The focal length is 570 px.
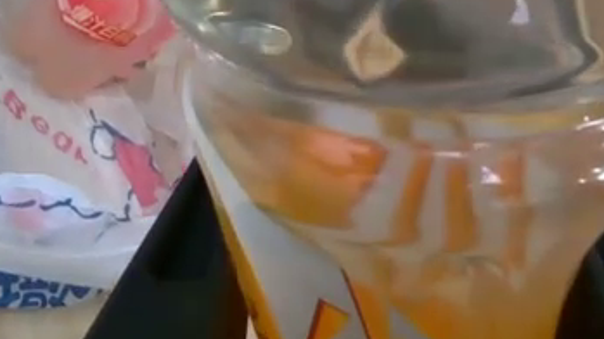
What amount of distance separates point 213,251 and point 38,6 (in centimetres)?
26.0

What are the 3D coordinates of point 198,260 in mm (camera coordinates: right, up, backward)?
(-16, -14, -89)

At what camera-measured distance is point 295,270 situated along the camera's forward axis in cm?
8.0

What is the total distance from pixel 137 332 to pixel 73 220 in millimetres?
141

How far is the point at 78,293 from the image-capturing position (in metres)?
0.247

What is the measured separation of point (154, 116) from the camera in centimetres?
38.2

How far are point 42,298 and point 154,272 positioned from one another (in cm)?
17.3

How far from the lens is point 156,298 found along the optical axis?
8.0 cm

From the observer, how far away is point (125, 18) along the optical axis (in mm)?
292

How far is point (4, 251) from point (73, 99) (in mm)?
146

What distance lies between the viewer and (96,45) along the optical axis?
29.8 centimetres

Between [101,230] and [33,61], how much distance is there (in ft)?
0.448

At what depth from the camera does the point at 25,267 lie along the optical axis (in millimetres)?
207

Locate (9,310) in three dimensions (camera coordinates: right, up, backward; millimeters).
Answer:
(-110, -53, -227)

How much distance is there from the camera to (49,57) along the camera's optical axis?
302 mm

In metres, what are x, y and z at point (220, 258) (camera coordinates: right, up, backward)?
(-0.012, -0.013, -0.087)

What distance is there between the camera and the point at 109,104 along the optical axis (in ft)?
1.174
